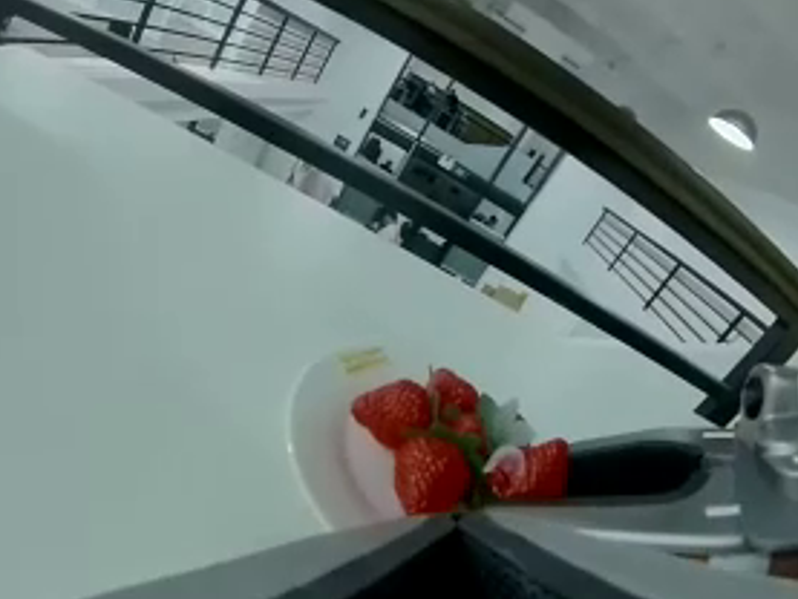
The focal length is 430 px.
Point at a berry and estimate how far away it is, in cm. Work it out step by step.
Pixel: (416, 419)
Edges: (365, 427), (427, 397)
Span in pixels = √((427 - 365)² + (427 - 397)²) = 69 px
Actual span ≈ 3.2 cm
Distance = focal length × actual span / span in pixels = 430 × 3.2 / 69 = 19.9 cm
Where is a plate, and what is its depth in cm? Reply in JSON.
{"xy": [329, 430], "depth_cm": 19.0}
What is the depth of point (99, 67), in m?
2.32
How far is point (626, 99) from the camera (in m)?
6.81
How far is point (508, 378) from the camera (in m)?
0.36
